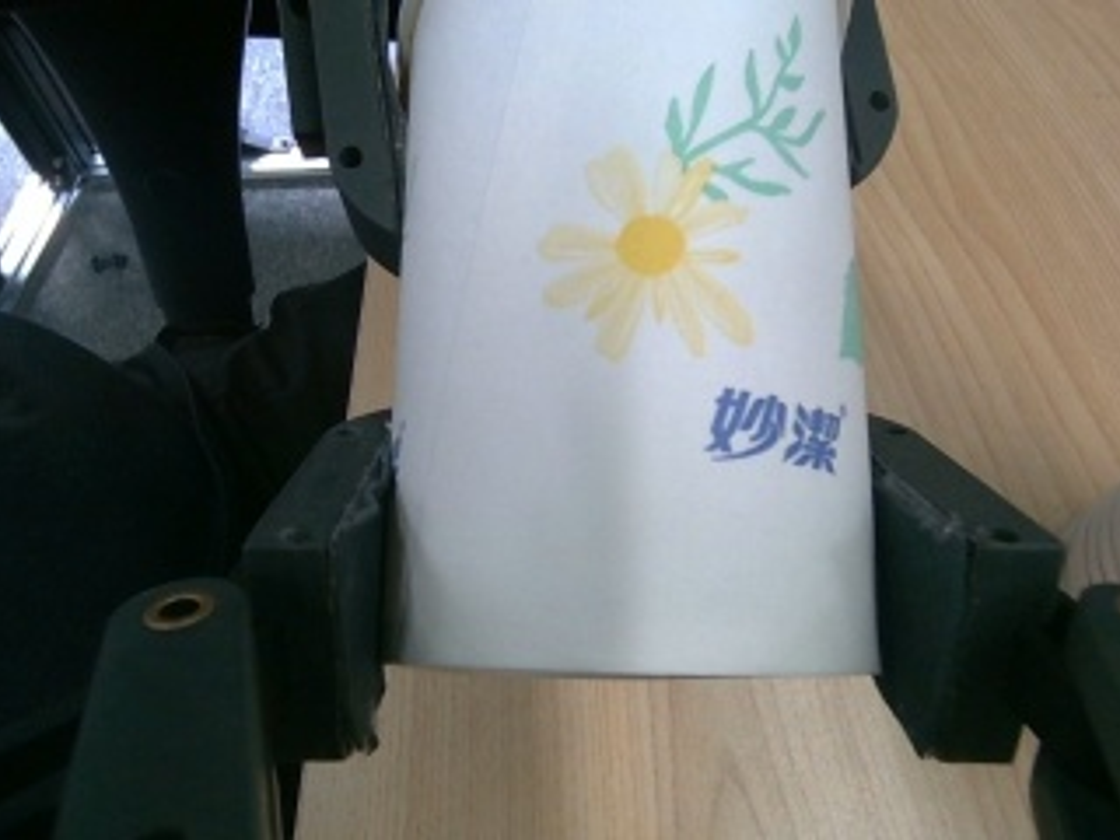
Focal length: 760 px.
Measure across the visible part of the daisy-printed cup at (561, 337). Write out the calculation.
Physical size: about 5.0 cm
Edge pixels: (400, 337), (859, 337)
Apparent size = 859 - 400 = 459 px
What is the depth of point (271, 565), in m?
0.07
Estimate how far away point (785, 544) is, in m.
0.07
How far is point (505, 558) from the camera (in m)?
0.07
